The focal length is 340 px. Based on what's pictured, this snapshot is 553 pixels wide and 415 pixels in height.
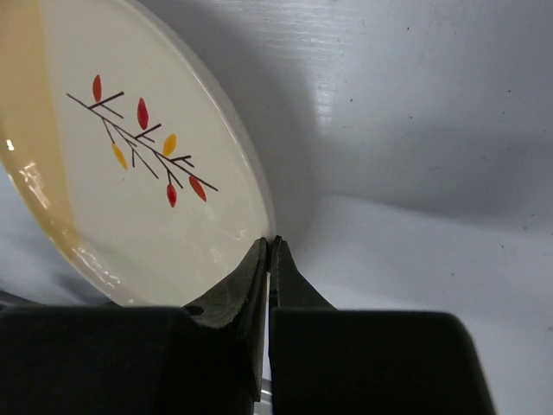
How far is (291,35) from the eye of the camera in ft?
0.461

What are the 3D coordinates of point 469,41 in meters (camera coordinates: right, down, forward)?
(0.069, -0.060, 0.124)

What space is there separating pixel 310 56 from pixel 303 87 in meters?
0.013

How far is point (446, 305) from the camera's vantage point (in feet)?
0.624

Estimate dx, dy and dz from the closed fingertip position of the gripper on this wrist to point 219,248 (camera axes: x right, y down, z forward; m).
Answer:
(-0.031, 0.005, 0.041)

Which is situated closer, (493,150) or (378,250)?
(493,150)

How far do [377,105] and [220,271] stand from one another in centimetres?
12.2

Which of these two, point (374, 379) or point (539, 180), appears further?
point (539, 180)

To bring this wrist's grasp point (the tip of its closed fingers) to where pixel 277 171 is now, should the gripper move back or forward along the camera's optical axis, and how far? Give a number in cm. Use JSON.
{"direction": "forward", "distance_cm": 2.7}

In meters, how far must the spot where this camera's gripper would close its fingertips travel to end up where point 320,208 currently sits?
0.043

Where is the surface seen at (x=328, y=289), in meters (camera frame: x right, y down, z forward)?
(0.028, 0.051, 0.209)

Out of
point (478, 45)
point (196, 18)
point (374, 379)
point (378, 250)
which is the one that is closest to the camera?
point (374, 379)

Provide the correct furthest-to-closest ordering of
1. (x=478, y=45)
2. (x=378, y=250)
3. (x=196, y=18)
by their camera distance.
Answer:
1. (x=378, y=250)
2. (x=196, y=18)
3. (x=478, y=45)

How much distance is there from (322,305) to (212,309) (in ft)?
0.083

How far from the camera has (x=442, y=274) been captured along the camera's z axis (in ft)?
0.591

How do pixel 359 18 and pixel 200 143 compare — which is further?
pixel 200 143

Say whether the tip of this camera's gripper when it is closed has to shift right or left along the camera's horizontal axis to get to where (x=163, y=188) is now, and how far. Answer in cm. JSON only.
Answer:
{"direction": "left", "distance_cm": 6.2}

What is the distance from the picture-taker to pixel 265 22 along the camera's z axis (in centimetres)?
14.1

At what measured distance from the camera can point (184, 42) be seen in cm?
15.0

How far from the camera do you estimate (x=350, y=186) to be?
16.9 centimetres

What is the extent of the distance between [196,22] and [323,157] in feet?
0.273

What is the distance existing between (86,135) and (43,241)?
5.99 inches

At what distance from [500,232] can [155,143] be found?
0.175m

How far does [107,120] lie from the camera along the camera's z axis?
0.594ft

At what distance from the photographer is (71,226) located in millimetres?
245

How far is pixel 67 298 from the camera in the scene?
1.124 ft

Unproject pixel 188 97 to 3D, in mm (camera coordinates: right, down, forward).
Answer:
(-42, -48, 151)
